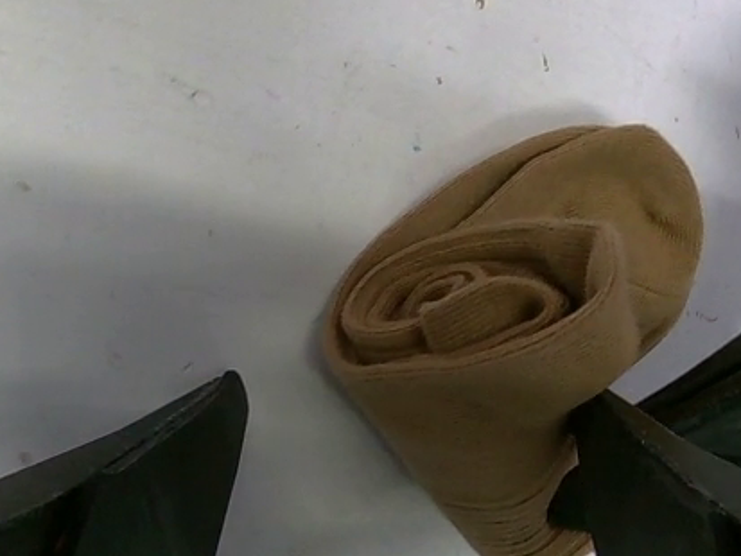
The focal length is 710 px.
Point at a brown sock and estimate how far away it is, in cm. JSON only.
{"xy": [535, 277], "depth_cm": 14.6}
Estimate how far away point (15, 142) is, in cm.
12.3
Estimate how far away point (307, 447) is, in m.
0.167
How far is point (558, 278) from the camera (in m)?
0.145
